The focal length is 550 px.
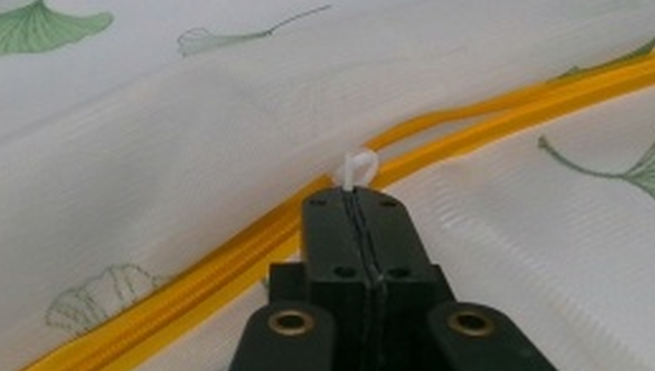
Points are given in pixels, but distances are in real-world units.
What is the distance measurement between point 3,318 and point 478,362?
0.260 ft

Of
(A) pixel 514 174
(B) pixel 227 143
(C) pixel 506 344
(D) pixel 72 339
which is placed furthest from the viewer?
(A) pixel 514 174

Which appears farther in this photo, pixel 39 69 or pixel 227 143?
pixel 39 69

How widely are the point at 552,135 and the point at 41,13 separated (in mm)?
173

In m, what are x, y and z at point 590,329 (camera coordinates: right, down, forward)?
(0.057, 0.032, 0.123)

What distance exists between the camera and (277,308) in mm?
72

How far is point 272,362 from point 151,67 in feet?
0.449

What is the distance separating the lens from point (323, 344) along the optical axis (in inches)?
2.59

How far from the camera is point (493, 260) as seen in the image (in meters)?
0.136

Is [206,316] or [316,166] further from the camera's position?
[316,166]

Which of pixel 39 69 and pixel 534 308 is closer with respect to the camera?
pixel 534 308

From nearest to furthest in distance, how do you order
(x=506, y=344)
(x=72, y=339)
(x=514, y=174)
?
(x=506, y=344) < (x=72, y=339) < (x=514, y=174)

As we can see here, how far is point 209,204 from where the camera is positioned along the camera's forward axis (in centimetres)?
11.2

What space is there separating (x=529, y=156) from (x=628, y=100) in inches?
1.83

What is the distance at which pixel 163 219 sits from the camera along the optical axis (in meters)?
0.108

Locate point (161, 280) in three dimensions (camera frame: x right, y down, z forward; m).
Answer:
(-0.032, 0.018, 0.103)

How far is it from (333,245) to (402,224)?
13 millimetres

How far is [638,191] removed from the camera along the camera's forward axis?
16.9 cm

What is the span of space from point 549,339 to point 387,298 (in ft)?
0.202

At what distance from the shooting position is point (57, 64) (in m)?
0.170

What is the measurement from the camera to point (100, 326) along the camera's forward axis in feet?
0.314

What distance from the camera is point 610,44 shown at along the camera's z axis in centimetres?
17.7

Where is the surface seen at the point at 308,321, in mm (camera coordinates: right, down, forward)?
(-3, 17, 70)
